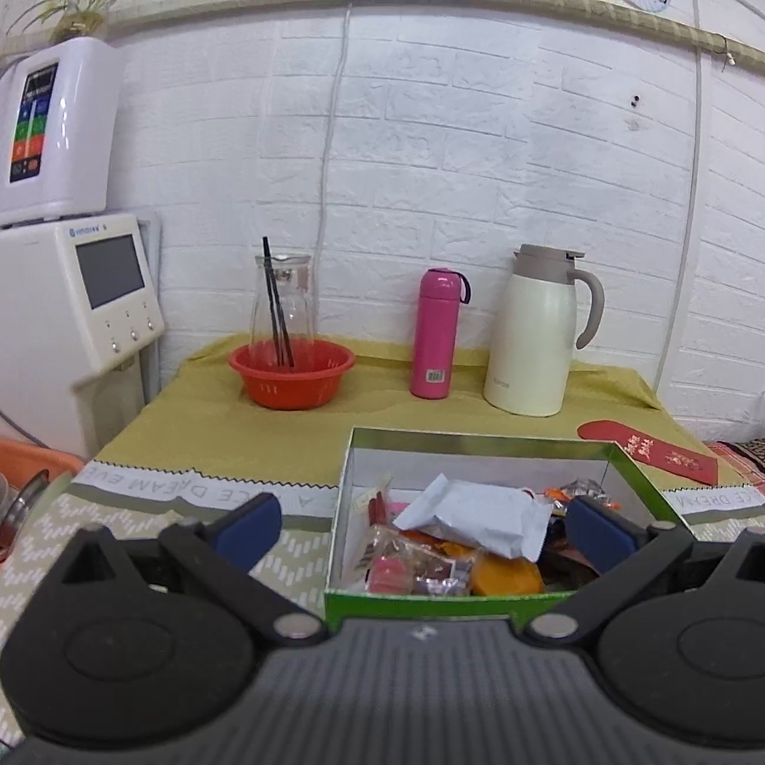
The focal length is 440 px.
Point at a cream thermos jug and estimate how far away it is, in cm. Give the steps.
Position in the image: (533, 330)
Opposite edges: (519, 414), (569, 251)
Span in pixels = sqrt((569 - 519)^2 + (414 - 251)^2) = 170 px
Actual span: about 26.3 cm
Depth = focal length * actual span / span in pixels = 440 * 26.3 / 170 = 68.1 cm
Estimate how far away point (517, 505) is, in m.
0.310
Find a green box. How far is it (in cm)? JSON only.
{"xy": [412, 458], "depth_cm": 42.7}
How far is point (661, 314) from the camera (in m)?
0.766
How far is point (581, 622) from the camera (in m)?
0.060
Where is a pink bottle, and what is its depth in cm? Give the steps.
Position in the image: (438, 301)
Opposite edges: (434, 398), (447, 269)
Span in pixels = sqrt((447 - 434)^2 + (398 - 269)^2) = 130 px
Actual span: about 20.2 cm
Depth = focal length * actual span / span in pixels = 440 * 20.2 / 130 = 68.4 cm
